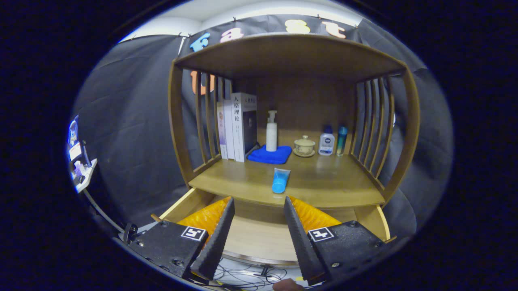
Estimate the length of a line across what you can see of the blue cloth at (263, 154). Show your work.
Actual size: about 14.5 cm
Edges: (249, 154), (289, 155)
Apparent size = sqrt((289 - 249)^2 + (155 - 154)^2) = 40 px
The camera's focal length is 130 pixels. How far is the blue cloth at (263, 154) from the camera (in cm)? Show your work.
Depth = focal length * actual size / apparent size = 130 * 14.5 / 40 = 47.1 cm
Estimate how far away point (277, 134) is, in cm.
51.7
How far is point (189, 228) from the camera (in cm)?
6.3
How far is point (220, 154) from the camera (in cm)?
47.7
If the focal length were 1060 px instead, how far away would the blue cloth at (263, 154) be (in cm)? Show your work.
Depth = focal length * actual size / apparent size = 1060 * 14.5 / 40 = 384.2 cm
